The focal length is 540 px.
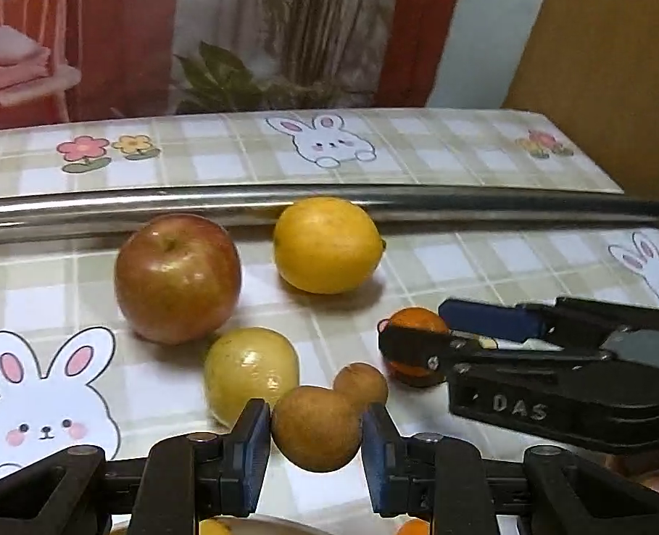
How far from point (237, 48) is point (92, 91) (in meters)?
0.184

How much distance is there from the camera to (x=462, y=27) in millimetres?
948

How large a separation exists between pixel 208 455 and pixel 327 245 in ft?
0.626

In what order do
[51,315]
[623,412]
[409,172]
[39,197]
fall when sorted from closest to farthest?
[623,412], [51,315], [39,197], [409,172]

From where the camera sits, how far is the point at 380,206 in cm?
36.2

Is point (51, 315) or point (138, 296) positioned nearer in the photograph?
point (138, 296)

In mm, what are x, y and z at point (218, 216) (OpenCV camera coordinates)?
(-68, -32, 329)

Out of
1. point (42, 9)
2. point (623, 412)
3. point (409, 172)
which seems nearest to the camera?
point (623, 412)

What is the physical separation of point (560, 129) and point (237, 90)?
0.411 m

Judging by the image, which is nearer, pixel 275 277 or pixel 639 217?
pixel 275 277

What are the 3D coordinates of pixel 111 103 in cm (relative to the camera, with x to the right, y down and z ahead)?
(-26.4, -20.2, 60.2)

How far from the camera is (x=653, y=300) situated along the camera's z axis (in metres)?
0.390

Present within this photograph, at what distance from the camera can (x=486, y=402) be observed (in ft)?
0.630

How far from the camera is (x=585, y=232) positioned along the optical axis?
0.437m

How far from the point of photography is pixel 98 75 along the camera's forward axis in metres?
0.570

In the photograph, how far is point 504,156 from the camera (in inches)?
20.02

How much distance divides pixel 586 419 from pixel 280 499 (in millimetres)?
136

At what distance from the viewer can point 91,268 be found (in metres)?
0.299

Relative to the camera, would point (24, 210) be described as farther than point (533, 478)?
Yes

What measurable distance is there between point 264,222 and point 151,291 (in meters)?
0.117

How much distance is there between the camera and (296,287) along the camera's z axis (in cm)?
30.9

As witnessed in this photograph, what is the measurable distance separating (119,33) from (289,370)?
495mm

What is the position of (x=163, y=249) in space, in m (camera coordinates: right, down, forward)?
(-0.078, -0.009, 0.247)
